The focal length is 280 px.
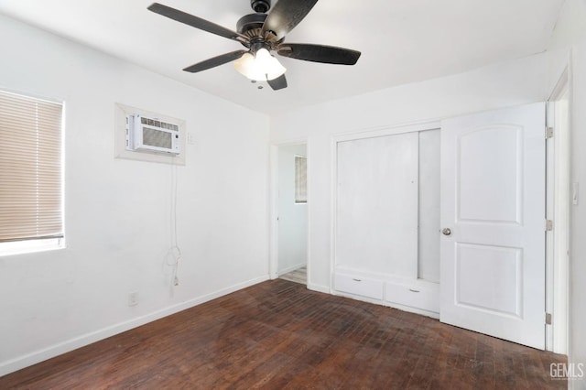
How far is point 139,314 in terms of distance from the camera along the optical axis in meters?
2.75

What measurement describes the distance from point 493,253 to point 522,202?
0.51 meters

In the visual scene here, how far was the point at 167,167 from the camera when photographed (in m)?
3.00

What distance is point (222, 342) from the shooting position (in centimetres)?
242

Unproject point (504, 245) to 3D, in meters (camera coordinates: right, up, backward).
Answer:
(1.91, -0.46, -2.48)

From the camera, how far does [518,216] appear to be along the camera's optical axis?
243 cm

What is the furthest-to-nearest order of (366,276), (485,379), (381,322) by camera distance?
(366,276) > (381,322) > (485,379)

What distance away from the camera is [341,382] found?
6.25 ft

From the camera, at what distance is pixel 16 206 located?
2.06 meters

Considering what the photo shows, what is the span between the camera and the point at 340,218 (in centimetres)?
366

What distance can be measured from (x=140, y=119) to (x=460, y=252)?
3370mm

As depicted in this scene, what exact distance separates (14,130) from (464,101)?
3898 mm

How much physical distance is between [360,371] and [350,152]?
7.96 feet

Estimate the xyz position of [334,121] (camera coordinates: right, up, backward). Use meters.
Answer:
(0.55, 0.97, -3.63)

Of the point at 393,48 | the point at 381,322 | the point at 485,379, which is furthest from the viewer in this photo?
the point at 381,322

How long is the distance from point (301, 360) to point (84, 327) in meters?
1.87

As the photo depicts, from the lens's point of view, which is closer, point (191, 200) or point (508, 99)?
point (508, 99)

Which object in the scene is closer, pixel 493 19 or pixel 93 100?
pixel 493 19

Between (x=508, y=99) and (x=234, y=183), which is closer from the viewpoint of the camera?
(x=508, y=99)

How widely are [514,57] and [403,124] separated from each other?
1081mm

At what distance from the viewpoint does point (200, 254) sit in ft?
10.9

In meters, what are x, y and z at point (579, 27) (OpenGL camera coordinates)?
(1.58, 0.93, -1.52)

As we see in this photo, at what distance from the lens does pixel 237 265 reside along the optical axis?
12.5 feet
